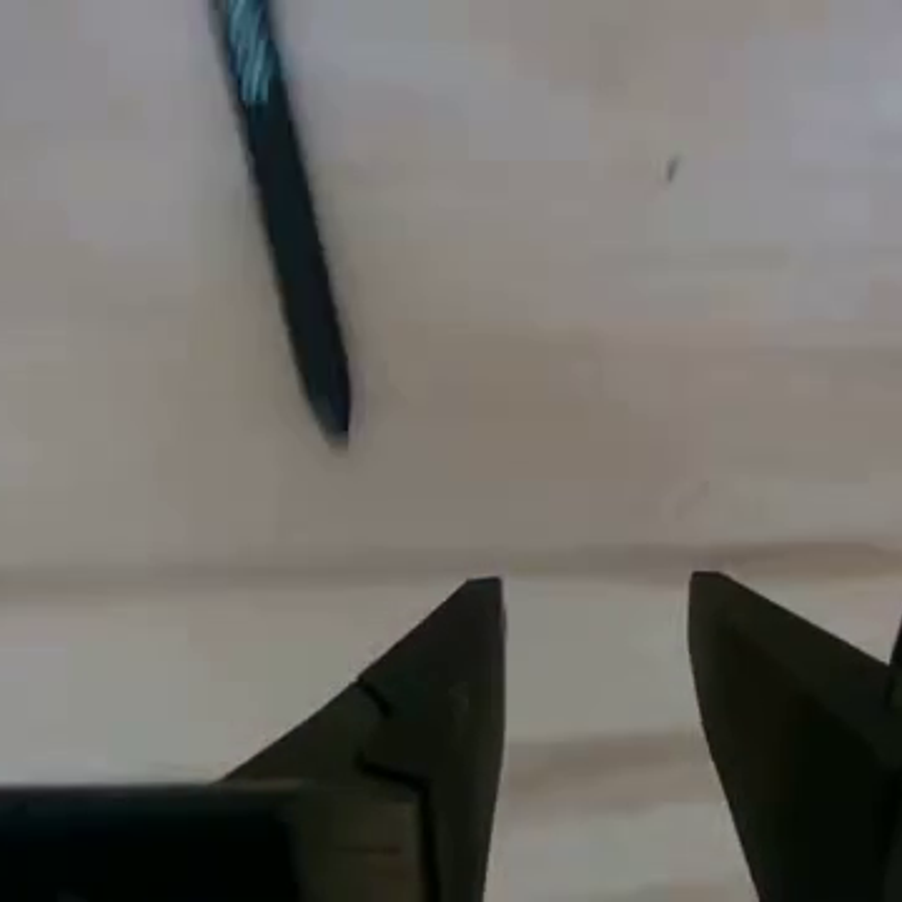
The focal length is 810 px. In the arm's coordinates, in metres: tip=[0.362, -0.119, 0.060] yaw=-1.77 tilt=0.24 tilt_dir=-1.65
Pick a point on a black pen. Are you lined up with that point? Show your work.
Black pen: at (286, 224)
Spot straight below the gripper: (487, 450)
Gap right in the picture ≈ -0.037 m
Gap up in the picture ≈ 0.047 m
Picture right, in the arm's axes = (cos(yaw), sin(yaw)) = (cos(-1.77), sin(-1.77)) = (-0.198, -0.980)
Picture up, in the arm's axes = (-sin(yaw), cos(yaw)) = (0.980, -0.198)
Move = gap right · picture right + gap up · picture up = -0.037 · (-0.198, -0.980) + 0.047 · (0.980, -0.198) = (0.053, 0.027) m
Target = tip + move = (0.362, -0.119) + (0.053, 0.027) = (0.415, -0.092) m
Distance to move = √(0.053² + 0.027²) = 0.059 m
Lined up (within 0.02 m)? 0.059 ≥ 0.02, so no
